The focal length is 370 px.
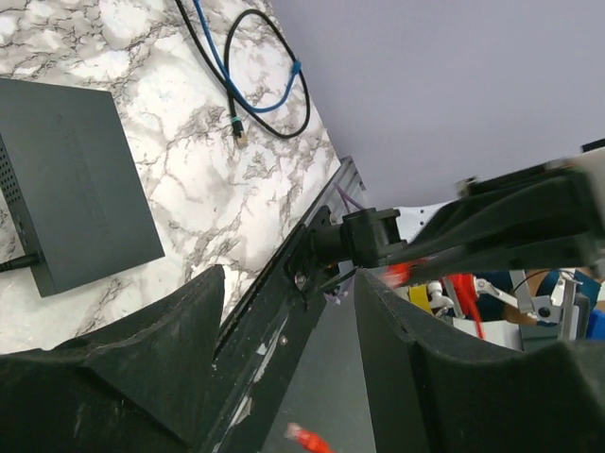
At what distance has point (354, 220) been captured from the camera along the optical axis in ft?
1.80

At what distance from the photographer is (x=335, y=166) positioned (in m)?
0.79

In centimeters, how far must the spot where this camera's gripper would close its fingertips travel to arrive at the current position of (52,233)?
21.4

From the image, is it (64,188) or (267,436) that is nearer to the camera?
(64,188)

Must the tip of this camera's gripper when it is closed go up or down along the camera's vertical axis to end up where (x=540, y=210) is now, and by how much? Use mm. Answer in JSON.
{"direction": "up", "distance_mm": 31}

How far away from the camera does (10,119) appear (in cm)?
26.0

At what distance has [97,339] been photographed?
0.253 feet

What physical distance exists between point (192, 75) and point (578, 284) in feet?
2.29

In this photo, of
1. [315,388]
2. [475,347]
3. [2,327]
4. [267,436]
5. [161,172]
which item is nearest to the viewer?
[475,347]

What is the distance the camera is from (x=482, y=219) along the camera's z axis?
24.6 centimetres

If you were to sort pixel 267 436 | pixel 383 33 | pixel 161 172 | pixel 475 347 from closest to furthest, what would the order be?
1. pixel 475 347
2. pixel 161 172
3. pixel 267 436
4. pixel 383 33

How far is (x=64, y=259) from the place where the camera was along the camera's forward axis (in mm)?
271

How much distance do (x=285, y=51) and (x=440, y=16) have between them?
0.936 feet

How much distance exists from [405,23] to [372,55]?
0.257ft

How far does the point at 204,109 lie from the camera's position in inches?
18.72

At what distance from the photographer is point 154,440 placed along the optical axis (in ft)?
0.26

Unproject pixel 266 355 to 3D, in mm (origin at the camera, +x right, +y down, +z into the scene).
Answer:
(-50, 159, 471)

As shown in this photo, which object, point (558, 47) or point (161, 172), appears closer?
point (161, 172)

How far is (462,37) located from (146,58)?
1.775 ft

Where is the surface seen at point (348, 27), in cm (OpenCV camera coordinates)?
(8.3, -39.0, 70.4)

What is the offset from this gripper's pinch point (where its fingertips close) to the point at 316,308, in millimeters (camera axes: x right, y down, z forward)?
(24, 106, 449)

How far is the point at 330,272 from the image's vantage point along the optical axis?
65.4 cm

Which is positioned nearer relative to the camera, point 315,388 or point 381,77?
point 315,388

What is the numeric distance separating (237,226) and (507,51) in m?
0.56

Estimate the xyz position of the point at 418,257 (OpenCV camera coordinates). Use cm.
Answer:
(8.0, 1.9, 26.2)

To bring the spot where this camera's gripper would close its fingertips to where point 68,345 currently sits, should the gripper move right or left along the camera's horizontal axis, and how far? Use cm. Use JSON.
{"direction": "left", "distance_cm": 4.1}

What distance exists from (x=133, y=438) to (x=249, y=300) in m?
0.41
